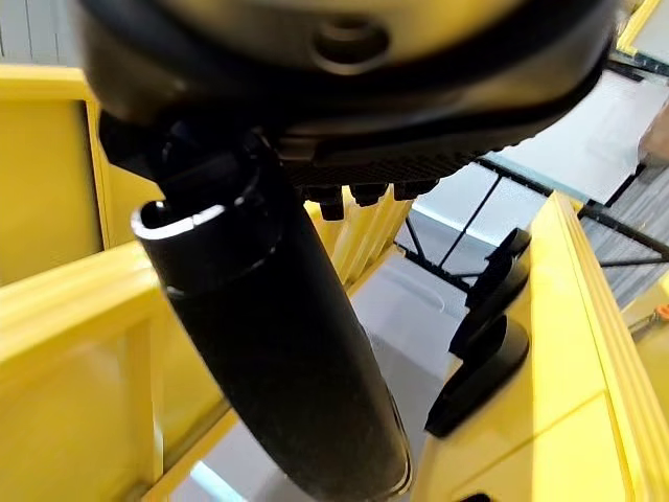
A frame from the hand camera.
Query: Along the viewing direction, how far away is the spot at pixel [342, 325]?
a) 52.5 centimetres
b) 6.5 centimetres
c) 13.1 centimetres
d) 26.2 centimetres
Result: b)
Query: Please report the distance between the lens and the spot at pixel [608, 393].
a) 104.1 centimetres
b) 29.9 centimetres
c) 55.8 centimetres
d) 194.2 centimetres
Result: b)
Query: So how far away from us is the spot at pixel [293, 423] in this picture?
a) 19.3 centimetres
b) 6.9 centimetres
c) 11.5 centimetres
d) 4.1 centimetres
Result: b)
